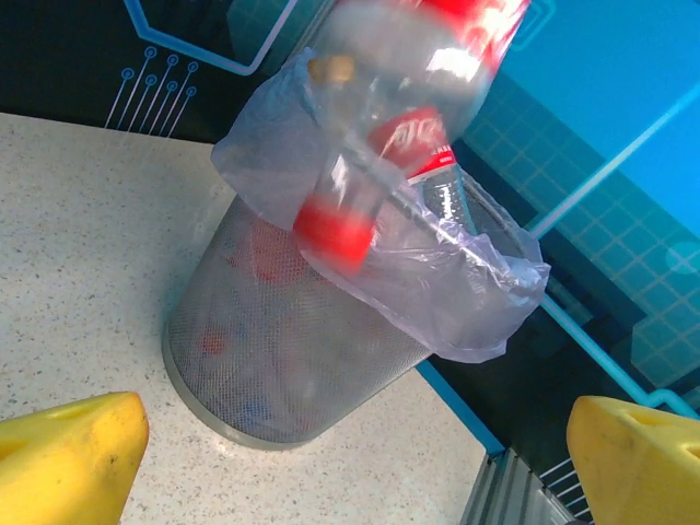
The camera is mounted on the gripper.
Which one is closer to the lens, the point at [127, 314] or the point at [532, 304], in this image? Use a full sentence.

Looking at the point at [127, 314] and the point at [532, 304], the camera sits closer to the point at [532, 304].

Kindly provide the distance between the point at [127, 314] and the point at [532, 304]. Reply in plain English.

Straight-line distance, the point at [127, 314] to the point at [532, 304]: 36.3 cm.

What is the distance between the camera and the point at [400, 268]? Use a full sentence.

Looking through the camera, the point at [400, 268] is about 24.9 cm away.

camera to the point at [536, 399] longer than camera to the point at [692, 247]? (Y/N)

Y

